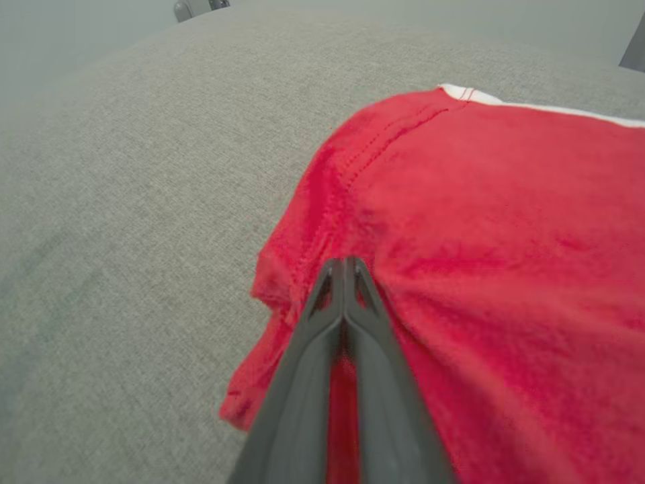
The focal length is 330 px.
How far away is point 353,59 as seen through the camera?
266 mm

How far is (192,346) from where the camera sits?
140 millimetres

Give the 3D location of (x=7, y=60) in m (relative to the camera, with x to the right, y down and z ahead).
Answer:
(-0.670, -0.387, 0.688)

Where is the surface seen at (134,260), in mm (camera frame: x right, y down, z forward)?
(-96, 10, 173)

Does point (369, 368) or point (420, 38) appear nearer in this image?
point (369, 368)

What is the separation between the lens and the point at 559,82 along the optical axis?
0.213 metres

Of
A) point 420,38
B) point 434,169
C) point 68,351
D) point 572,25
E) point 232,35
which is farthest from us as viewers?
point 572,25

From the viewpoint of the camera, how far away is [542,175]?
10.4 cm

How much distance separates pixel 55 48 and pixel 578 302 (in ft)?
3.532

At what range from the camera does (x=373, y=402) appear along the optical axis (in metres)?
0.061

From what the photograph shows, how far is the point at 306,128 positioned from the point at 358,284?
0.150m

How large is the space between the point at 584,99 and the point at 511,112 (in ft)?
0.390

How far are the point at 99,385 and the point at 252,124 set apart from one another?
17.0 cm

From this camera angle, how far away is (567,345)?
8.1 cm

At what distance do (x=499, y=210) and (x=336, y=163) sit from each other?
0.055 m

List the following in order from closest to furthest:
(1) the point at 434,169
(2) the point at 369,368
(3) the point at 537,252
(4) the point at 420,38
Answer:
(2) the point at 369,368 < (3) the point at 537,252 < (1) the point at 434,169 < (4) the point at 420,38

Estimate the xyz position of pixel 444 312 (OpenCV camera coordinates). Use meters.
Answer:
(0.032, 0.018, 0.087)

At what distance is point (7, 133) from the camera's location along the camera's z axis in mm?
299

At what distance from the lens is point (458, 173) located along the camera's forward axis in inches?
4.25

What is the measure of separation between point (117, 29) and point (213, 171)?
93.8 centimetres

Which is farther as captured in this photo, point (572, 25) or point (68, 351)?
point (572, 25)

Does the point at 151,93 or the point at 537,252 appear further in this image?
the point at 151,93

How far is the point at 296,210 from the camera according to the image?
0.113 meters
